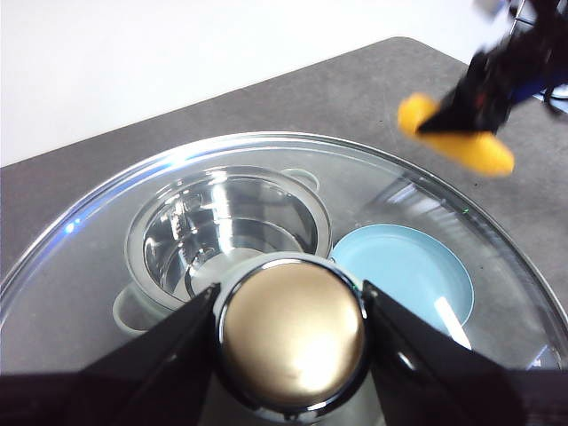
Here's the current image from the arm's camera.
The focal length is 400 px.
Query: How far is the lid at (x=293, y=331) to the spot at pixel (x=382, y=79), in millimetres? Return JSON.
Result: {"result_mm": 991}
Query: I'd like the distance from the camera to the spot at pixel (x=92, y=25). In millimetres, please. Return JSON.
Result: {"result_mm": 688}
Query: In terms of depth, which comes first from the camera: the lid at (x=293, y=331) or the spot at pixel (x=344, y=216)? Return JSON.
Result: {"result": "lid at (x=293, y=331)"}
Query: How far back from the lens is the spot at pixel (x=382, y=79), in millimetres? Return JSON.
Result: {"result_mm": 998}
Query: How far away does the spot at pixel (x=26, y=258) sit from the point where this was shot, in millimetres? Return JSON.
Result: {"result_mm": 190}
Query: Checking: how far is the spot at pixel (x=39, y=103) from my camera right now, in millimetres? Return JSON.
Result: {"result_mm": 716}
Query: Where along the depth axis is the spot at pixel (x=306, y=370), counting from the camera, in millimetres? Return JSON.
Result: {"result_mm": 99}
